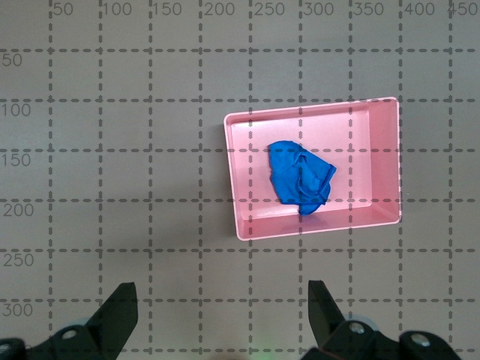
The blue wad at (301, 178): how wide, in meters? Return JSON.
{"answer_m": 0.146}
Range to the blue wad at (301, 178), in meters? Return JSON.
{"answer_m": 0.621}
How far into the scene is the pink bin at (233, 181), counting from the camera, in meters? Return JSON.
{"answer_m": 0.587}
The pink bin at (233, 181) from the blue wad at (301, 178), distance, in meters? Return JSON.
{"answer_m": 0.147}
